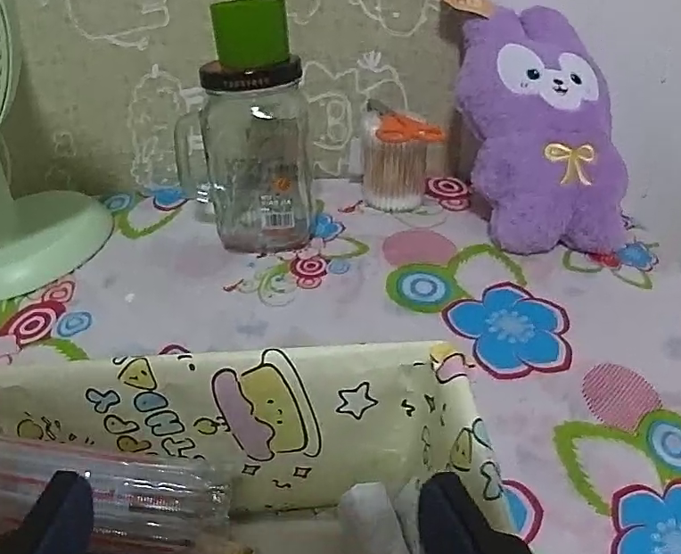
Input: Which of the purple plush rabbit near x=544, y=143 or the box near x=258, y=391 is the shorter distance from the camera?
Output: box
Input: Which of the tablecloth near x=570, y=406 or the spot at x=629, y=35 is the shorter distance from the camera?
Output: tablecloth near x=570, y=406
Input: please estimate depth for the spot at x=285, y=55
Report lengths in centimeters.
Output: 35.4
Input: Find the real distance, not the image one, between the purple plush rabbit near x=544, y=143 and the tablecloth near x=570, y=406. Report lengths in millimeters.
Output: 203
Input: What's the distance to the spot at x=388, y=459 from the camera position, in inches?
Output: 7.6
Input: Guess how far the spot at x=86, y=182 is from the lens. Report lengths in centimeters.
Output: 52.3
